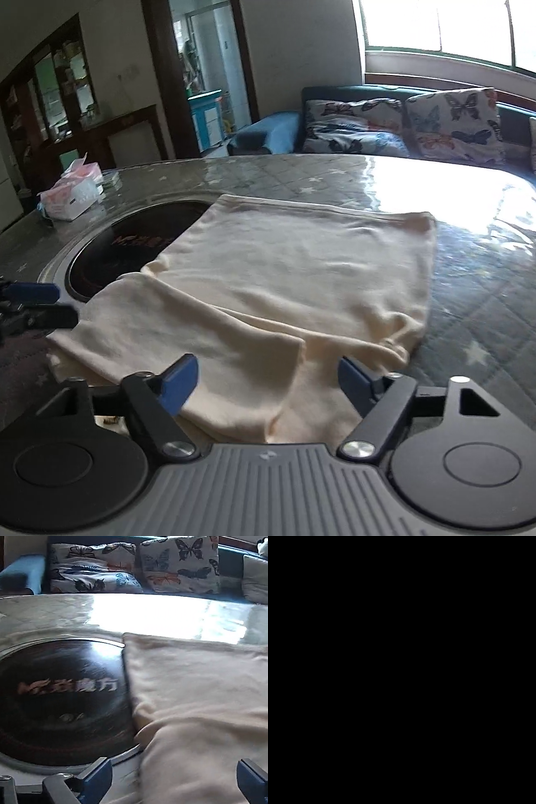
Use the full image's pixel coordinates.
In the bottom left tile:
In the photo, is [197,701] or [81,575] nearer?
[197,701]

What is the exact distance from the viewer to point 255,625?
20.50 inches

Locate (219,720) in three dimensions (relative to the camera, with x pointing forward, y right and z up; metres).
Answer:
(0.229, 0.074, -0.044)

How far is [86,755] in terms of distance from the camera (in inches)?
8.59

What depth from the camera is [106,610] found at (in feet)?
1.623

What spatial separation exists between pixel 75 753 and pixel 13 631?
266 mm

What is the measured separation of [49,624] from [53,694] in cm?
18.5

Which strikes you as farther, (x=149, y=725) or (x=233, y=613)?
(x=233, y=613)

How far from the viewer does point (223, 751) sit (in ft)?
0.676

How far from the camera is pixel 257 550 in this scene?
7.559 feet

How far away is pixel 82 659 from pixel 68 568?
1.495 metres

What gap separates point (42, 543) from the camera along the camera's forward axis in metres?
1.800

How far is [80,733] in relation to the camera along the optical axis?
239mm

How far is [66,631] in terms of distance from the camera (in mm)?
410

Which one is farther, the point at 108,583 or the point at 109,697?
the point at 108,583

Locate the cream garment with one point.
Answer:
(232,695)

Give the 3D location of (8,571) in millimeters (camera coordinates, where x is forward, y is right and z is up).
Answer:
(1235, -651, 505)

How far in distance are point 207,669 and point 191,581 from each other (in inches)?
67.21
